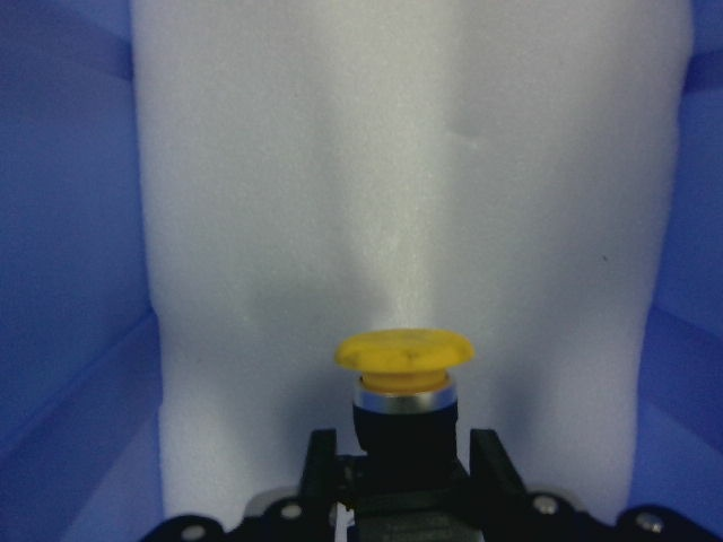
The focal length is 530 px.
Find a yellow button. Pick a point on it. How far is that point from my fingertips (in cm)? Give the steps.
Where the fingertips would meet: pixel (402, 460), depth ≈ 16.0 cm
Yellow button: pixel (398, 360), depth ≈ 15.2 cm
Ahead = object depth − fingertip depth = 15.2 − 16.0 = -0.8 cm
Right of the fingertips ≈ -0.2 cm
Down from the fingertips ≈ -3.2 cm
Total distance = √(ahead² + right² + down²) = √((-0.8)² + (-0.2)² + (-3.2)²) = 3.3 cm
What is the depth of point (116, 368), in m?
0.149
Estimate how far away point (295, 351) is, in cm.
18.4
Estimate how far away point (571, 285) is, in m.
0.184
